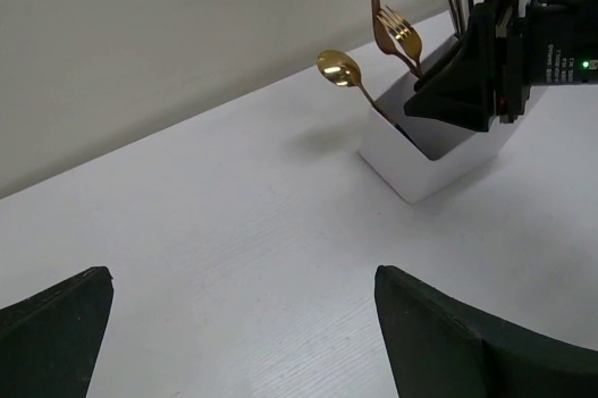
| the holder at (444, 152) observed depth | 43.9 cm. |
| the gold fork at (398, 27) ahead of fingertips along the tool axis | 32.3 cm. |
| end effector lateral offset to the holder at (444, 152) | 19.2 cm to the right. |
